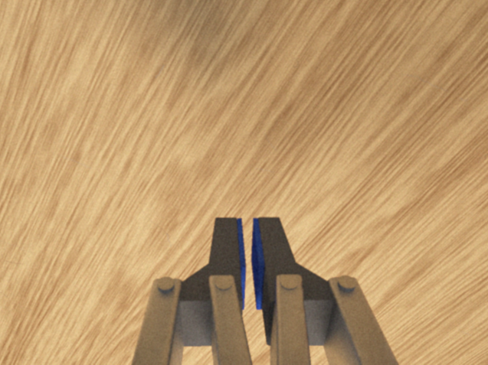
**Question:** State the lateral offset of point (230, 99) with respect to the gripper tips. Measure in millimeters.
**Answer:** It comes to 4 mm to the left.

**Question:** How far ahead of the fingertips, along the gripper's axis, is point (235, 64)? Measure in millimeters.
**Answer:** Roughly 54 mm.

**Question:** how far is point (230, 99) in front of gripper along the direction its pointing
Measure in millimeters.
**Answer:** 54 mm more.

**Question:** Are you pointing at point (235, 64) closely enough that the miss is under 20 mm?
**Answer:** no

